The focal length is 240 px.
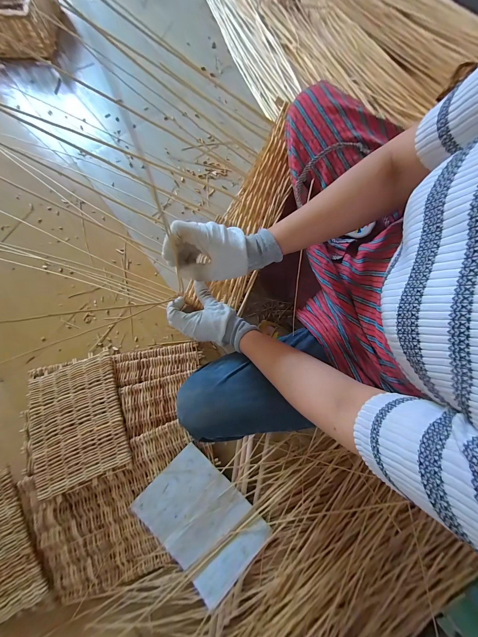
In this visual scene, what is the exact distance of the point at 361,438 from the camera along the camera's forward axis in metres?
0.254

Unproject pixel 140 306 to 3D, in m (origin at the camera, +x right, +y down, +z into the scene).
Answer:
(-0.330, -0.042, 0.821)

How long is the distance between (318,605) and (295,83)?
1.703 meters

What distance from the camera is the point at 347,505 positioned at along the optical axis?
0.621 metres

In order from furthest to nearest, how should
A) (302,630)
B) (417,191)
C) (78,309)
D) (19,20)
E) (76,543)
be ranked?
(19,20)
(78,309)
(76,543)
(302,630)
(417,191)

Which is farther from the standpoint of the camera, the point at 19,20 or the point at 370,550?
the point at 19,20

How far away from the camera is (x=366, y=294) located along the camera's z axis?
0.384 m

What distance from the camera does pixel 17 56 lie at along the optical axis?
1.026m

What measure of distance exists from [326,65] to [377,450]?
141.9cm

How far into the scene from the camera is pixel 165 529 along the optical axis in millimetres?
622

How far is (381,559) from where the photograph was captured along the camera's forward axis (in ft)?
1.987

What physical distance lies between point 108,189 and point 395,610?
1422 mm

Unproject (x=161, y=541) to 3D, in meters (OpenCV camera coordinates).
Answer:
(-0.194, 0.558, 0.611)

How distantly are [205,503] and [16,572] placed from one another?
47.8cm

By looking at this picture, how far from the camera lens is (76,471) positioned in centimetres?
62.4

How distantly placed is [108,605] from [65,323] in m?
0.753

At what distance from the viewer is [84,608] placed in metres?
0.614

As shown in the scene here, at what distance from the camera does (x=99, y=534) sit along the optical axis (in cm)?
62.2

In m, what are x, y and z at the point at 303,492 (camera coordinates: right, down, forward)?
(0.178, 0.479, 0.672)

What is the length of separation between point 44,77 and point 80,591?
1813mm

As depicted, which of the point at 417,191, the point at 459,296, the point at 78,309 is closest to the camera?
the point at 459,296

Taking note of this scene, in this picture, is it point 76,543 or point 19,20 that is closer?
point 76,543
